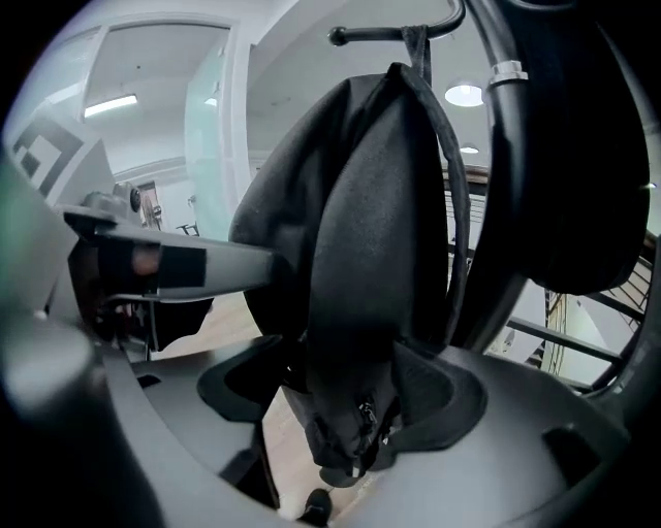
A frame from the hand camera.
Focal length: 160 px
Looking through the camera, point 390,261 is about 0.07 m away.
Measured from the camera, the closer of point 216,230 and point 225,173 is point 225,173.
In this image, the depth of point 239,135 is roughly 0.71 m.
